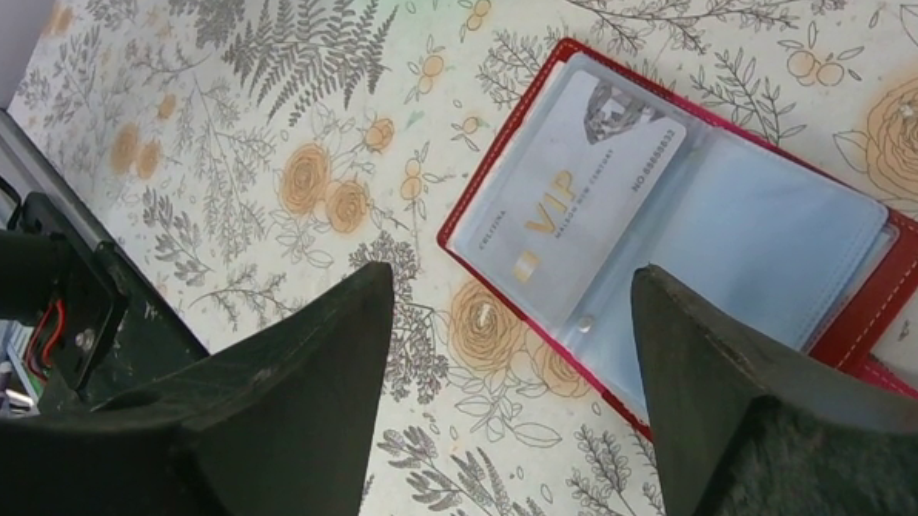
In which direction, left or right, would the card holder near (x=687, y=197) need to slide to be horizontally centred in this wrist-camera image? -> left
how far and which way, in camera directions (left/right, up/down, forward/back), is the pale VIP card near (x=596, y=154) from the card holder near (x=687, y=197)? No need to be exact. -> 3 cm to the left, 2 cm up, 2 cm forward
